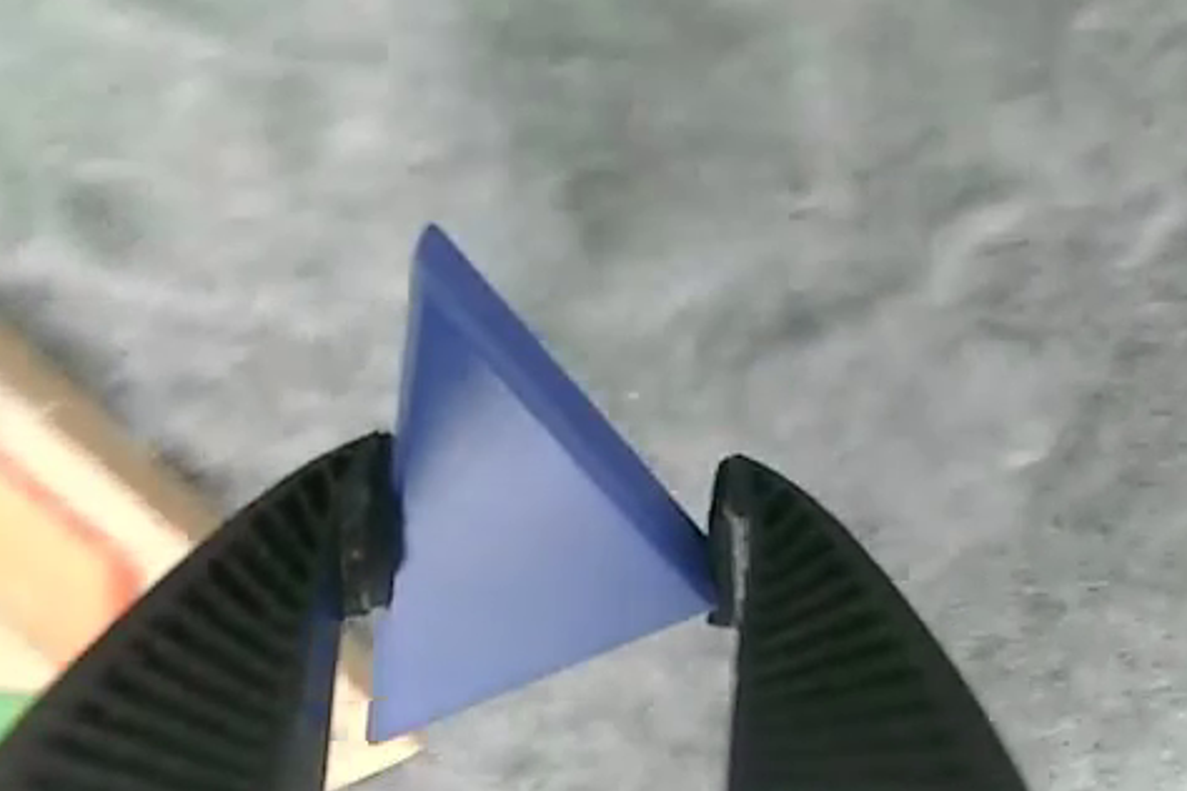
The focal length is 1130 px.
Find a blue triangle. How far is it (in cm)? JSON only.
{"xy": [549, 551], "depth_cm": 11.8}
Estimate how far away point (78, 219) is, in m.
0.15
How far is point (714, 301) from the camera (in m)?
0.15
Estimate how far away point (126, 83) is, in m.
0.14
